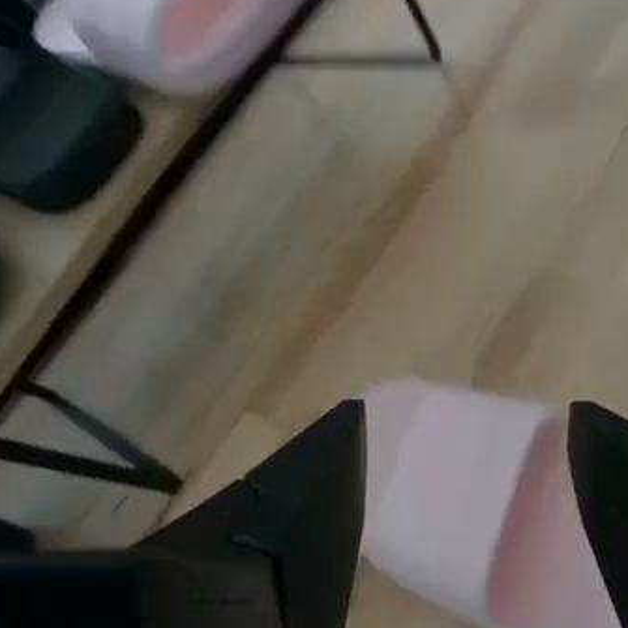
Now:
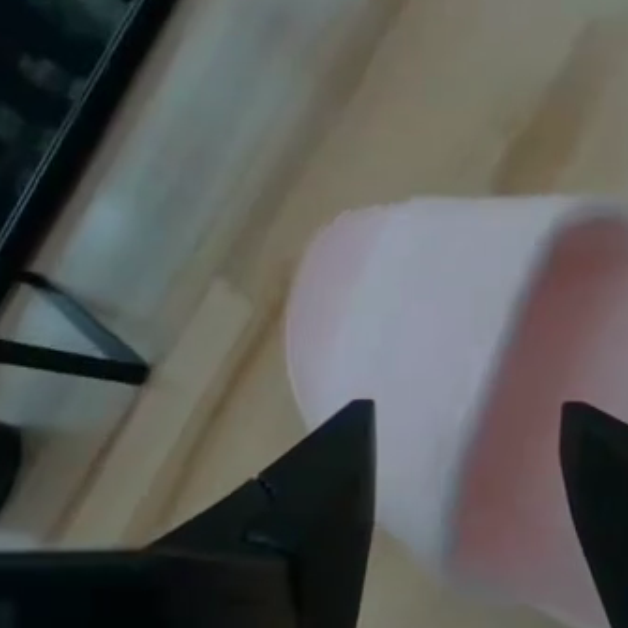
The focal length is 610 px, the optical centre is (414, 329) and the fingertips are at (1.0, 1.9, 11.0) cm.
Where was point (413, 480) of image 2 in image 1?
[457, 577]
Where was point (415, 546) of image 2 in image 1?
[461, 612]
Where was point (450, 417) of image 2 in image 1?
[480, 542]
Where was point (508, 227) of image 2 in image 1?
[507, 421]
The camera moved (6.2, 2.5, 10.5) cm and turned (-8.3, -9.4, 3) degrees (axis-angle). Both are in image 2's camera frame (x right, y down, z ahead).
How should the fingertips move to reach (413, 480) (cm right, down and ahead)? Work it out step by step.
Match in image 1: (457, 577)
Lens distortion: small
Corrected for the turn = (457, 577) rotated by (8.3, 9.4, -3) degrees = (566, 479)
Disparity in x = 566 − 413 = 153 px
Pixels from centre = 566 − 414 = 152 px
Depth = (focal length × move right − pixels from centre × move ahead) / disparity = (610 × 6.2 − 152 × 10.5) / 153 = (3782 − 1596) / 153 = 2186 / 153 = 14.3 cm
Right of the camera = (x − centre x) × depth / focal length = (413 − 414) × 14.3 / 610 = 0.0 cm
Down from the camera = (y − centre y) × depth / focal length = (480 − 329) × 14.3 / 610 = 3.5 cm
From the fingertips = (right, down, depth) − fingertips = (0.0, 3.5, 14.3) − (1.0, 1.9, 11.0) = (-1.0, 1.6, 3.3) cm
Would the fingertips close on that exact spot? no
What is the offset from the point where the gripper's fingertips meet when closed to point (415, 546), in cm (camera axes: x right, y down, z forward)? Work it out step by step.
Match in image 1: (461, 612)
Lens distortion: small
Corrected for the turn = (461, 612) rotated by (8.3, 9.4, -3) degrees = (571, 511)
Disparity in x = 571 − 415 = 156 px
Pixels from centre = 571 − 414 = 157 px
Depth = (focal length × move right − pixels from centre × move ahead) / disparity = (610 × 6.2 − 157 × 10.5) / 156 = (3782 − 1648.5) / 156 = 2133.5 / 156 = 13.7 cm
Right of the camera = (x − centre x) × depth / focal length = (415 − 414) × 13.7 / 610 = 0.0 cm
Down from the camera = (y − centre y) × depth / focal length = (546 − 329) × 13.7 / 610 = 4.9 cm
From the fingertips = (right, down, depth) − fingertips = (0.0, 4.9, 13.7) − (1.0, 1.9, 11.0) = (-1.0, 3.0, 2.7) cm
Would the fingertips close on that exact spot? no
